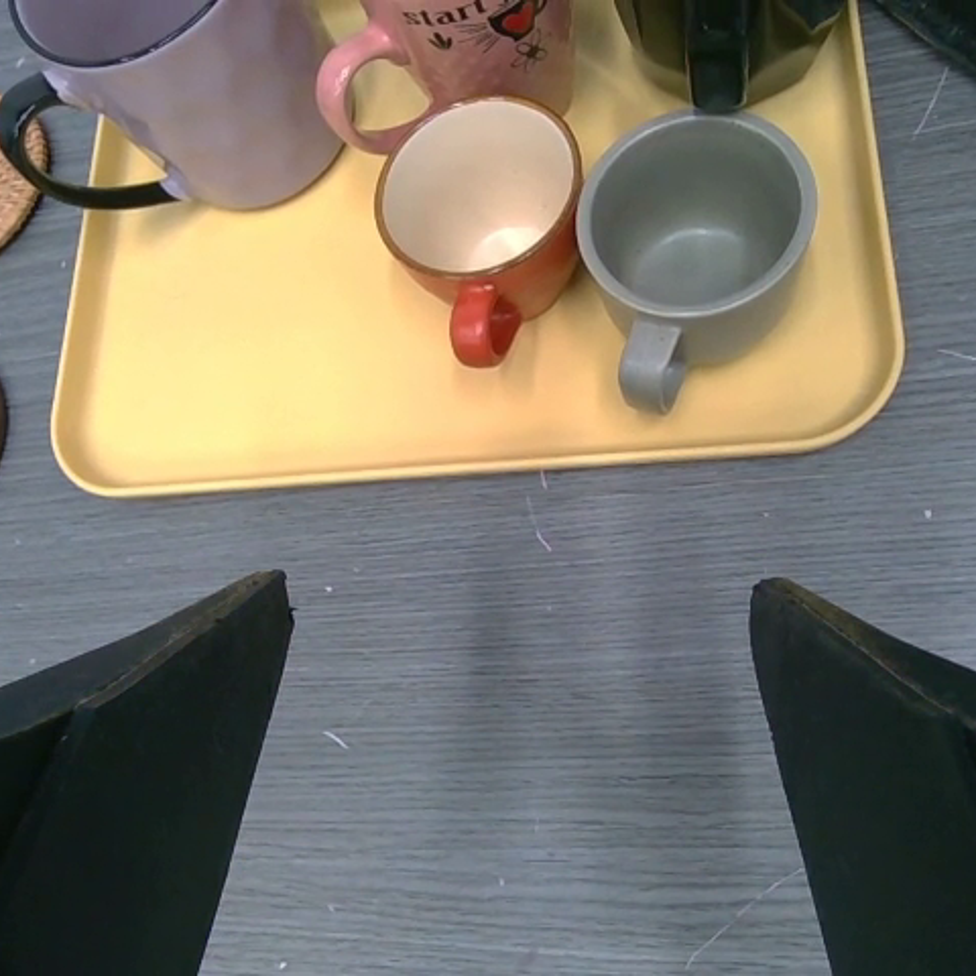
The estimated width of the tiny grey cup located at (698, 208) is 6.0 cm.
